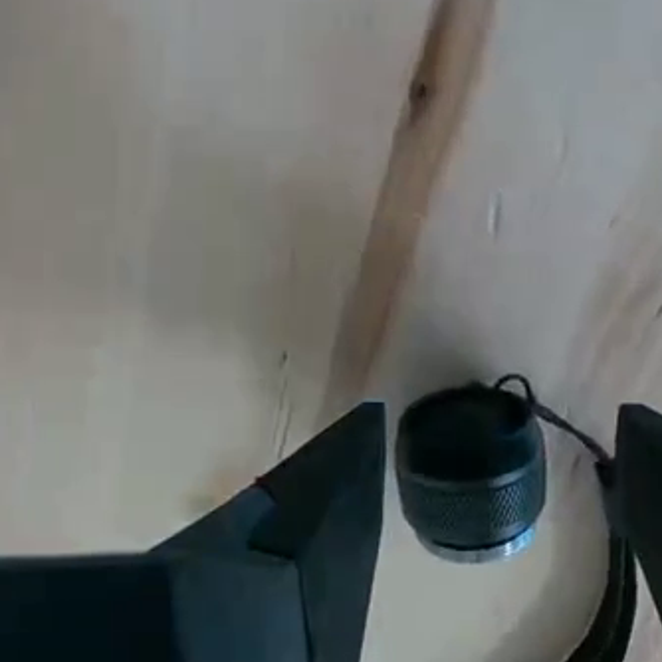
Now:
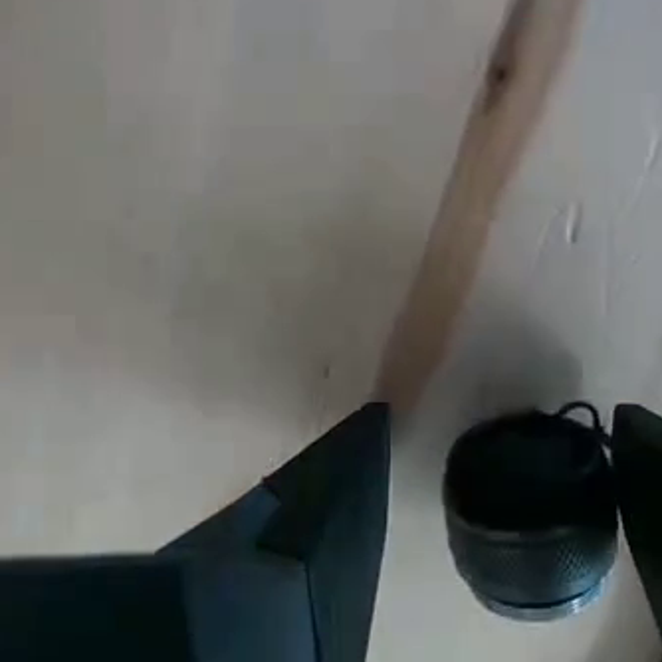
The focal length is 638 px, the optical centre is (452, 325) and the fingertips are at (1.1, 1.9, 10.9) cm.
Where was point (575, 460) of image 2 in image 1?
[511, 425]
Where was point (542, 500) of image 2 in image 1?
[481, 457]
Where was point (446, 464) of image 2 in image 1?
[397, 429]
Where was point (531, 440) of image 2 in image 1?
[473, 408]
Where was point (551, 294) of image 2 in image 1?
[481, 277]
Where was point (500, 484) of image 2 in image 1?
[445, 445]
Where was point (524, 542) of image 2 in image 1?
[458, 490]
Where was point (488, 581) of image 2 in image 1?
[431, 526]
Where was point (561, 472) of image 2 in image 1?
[499, 435]
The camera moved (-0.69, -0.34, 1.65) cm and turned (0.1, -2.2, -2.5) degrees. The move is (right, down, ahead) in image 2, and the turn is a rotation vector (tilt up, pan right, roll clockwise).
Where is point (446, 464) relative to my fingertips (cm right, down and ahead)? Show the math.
In image 1: (397, 429)
Lens distortion: small
Corrected for the turn = (397, 429) rotated by (-0.1, 2.2, 2.5) degrees = (417, 428)
Parallax in y = 428 - 464 = -36 px
Pixels from centre = 428 - 325 = 103 px
Depth = (focal length * move down - pixels from centre * move ahead) / parallax = (638 * (-0.34) - 103 * 1.65) / (-36) = (-216.92 - 169.95) / (-36) = -386.87 / (-36) = 10.7 cm
Right of the camera = (x - centre x) * depth / focal length = (446 - 452) * 10.7 / 638 = -0.1 cm
Down from the camera = (y - centre y) * depth / focal length = (464 - 325) * 10.7 / 638 = 2.3 cm
Offset = (right, down, depth) - fingertips = (-0.1, 2.3, 10.7) - (1.1, 1.9, 10.9) = (-1.2, 0.4, -0.2) cm
Is that point where the fingertips would close? yes
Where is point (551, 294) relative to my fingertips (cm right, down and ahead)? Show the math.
In image 1: (481, 277)
Lens distortion: small
Corrected for the turn = (481, 277) rotated by (-0.1, 2.2, 2.5) degrees = (508, 280)
Parallax in x = 508 - 551 = -43 px
Pixels from centre = 508 - 452 = 56 px
Depth = (focal length * move right - pixels from centre * move ahead) / parallax = (638 * (-0.69) - 56 * 1.65) / (-43) = (-440.22 - 92.4) / (-43) = -532.62 / (-43) = 12.4 cm
Right of the camera = (x - centre x) * depth / focal length = (551 - 452) * 12.4 / 638 = 1.9 cm
Down from the camera = (y - centre y) * depth / focal length = (294 - 325) * 12.4 / 638 = -0.6 cm
Offset = (right, down, depth) - fingertips = (1.9, -0.6, 12.4) - (1.1, 1.9, 10.9) = (0.8, -2.5, 1.5) cm
Is that point where the fingertips would close? no
